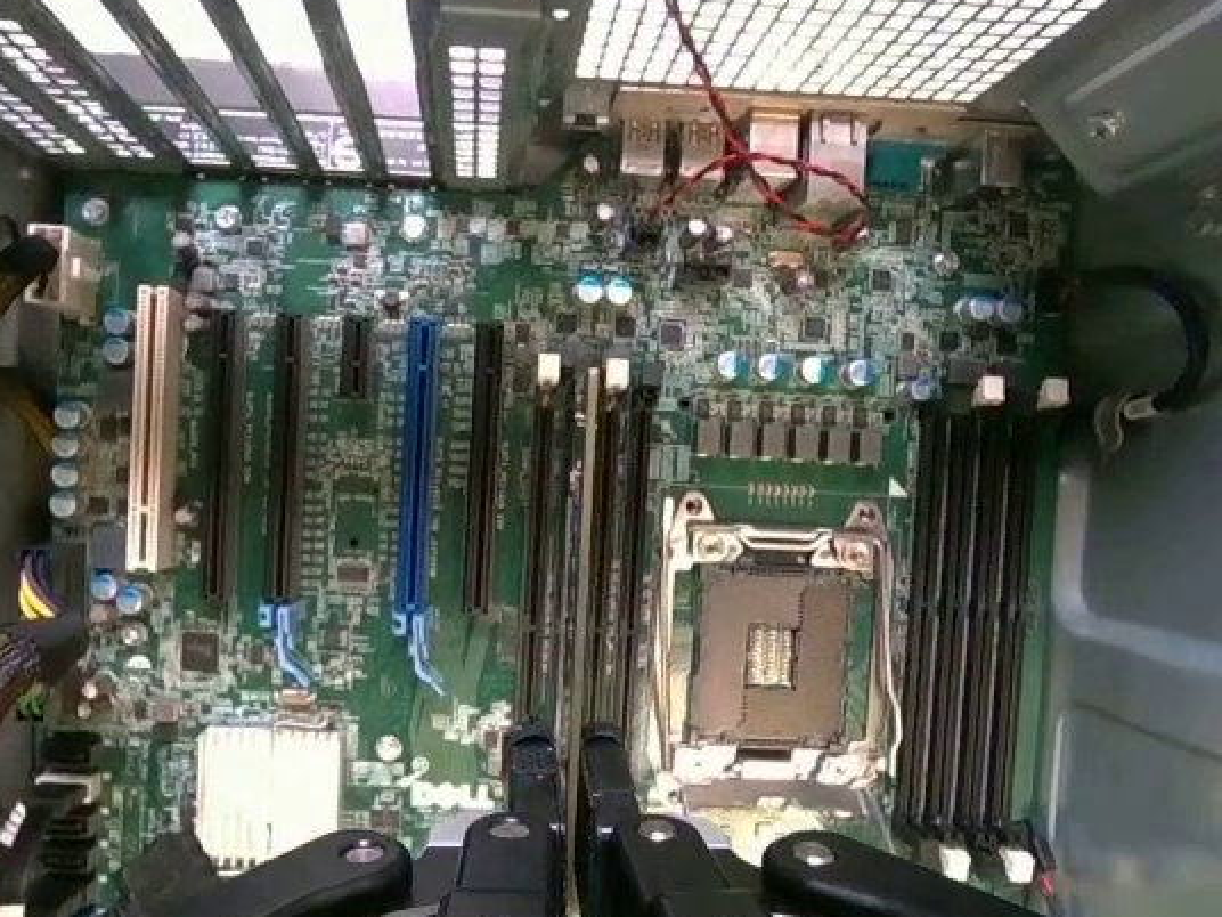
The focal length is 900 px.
Q1. Measure the width of the empty chip socket from the image. (in centimetres)
A1. 4.7 centimeters.

Q2. Estimate depth: the empty chip socket. (in centimetres)
A2. 28.8 centimeters.

